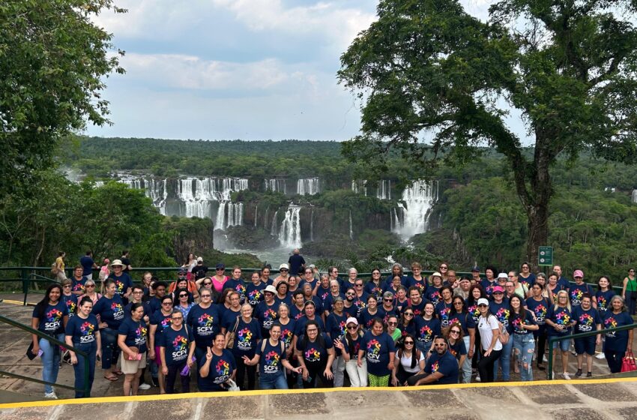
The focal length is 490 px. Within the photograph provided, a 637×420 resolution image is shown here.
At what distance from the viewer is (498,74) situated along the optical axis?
12828 mm

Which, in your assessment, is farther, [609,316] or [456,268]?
[456,268]

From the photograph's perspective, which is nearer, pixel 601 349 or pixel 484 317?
pixel 484 317

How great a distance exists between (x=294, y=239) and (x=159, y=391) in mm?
60741

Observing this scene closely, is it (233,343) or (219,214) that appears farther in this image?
(219,214)

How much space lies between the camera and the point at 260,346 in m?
6.15

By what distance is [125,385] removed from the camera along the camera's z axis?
20.6 ft

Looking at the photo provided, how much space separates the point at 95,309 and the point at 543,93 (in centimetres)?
1079

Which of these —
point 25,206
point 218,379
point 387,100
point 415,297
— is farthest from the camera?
point 25,206

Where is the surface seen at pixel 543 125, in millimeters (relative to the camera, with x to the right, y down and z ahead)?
(5655, -2117, 12320)

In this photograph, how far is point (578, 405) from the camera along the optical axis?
5109mm

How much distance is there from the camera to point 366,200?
216 feet

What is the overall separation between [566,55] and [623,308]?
896 cm

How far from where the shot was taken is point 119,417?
479 cm

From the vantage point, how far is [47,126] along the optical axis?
30.9 ft

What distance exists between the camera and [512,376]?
24.5 ft

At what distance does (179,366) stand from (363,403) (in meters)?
2.47

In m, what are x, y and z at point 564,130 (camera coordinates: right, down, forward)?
(5.88, -1.89, 11.73)

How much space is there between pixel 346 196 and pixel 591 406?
61.3 meters

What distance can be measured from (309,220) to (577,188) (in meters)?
31.8

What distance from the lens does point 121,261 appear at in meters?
9.05

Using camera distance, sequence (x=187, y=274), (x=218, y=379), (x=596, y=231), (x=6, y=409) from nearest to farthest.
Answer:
(x=6, y=409) < (x=218, y=379) < (x=187, y=274) < (x=596, y=231)

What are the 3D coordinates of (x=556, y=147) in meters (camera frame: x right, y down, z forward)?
(6.15, -1.62, 12.68)
